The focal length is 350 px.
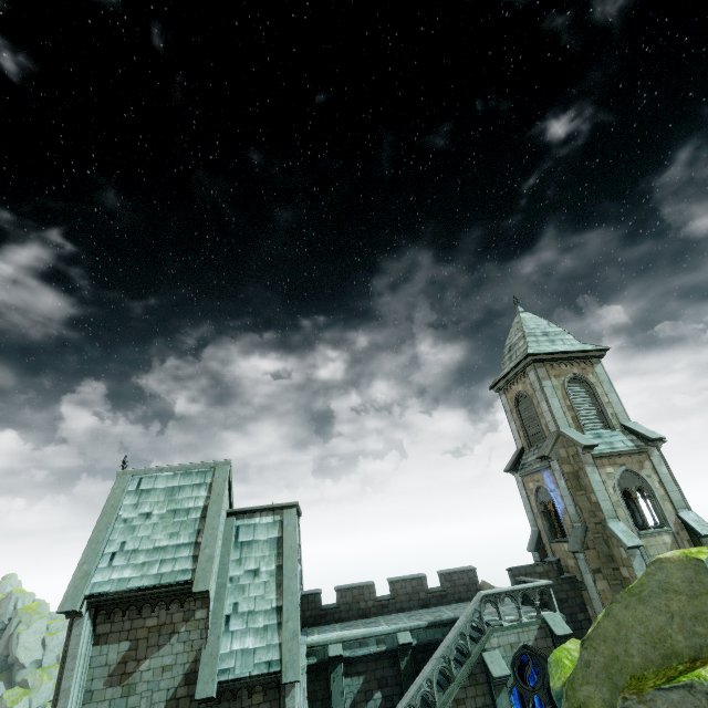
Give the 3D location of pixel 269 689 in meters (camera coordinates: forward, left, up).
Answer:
(13.41, 3.20, -12.71)

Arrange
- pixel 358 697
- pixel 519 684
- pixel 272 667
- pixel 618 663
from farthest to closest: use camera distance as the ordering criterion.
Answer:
pixel 358 697, pixel 519 684, pixel 272 667, pixel 618 663

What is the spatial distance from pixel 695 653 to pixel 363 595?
1814 centimetres

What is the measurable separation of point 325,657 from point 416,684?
14.4 feet

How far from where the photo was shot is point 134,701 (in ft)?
42.4

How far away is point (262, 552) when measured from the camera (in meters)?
16.8

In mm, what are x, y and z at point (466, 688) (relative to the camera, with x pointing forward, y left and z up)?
(14492, -4597, -13700)

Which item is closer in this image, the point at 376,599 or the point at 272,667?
the point at 272,667

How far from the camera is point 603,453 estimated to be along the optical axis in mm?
19438

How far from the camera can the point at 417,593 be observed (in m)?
21.1

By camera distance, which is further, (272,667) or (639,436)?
(639,436)

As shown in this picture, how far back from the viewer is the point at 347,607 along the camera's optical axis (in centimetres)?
2041

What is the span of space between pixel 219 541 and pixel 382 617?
10.5m

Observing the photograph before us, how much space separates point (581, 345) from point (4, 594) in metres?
100

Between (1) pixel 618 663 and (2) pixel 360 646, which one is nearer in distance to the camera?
(1) pixel 618 663

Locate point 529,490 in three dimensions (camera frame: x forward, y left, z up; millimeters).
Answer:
(22844, -11315, -8816)

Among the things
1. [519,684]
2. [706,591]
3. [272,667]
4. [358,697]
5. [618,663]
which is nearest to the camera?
[706,591]

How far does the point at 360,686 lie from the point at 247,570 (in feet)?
24.1

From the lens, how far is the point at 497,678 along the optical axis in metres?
14.0

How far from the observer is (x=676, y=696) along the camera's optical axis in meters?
5.55

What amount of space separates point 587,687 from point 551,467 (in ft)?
49.4

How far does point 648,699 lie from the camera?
19.0 ft

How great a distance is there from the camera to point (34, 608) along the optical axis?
5962 centimetres
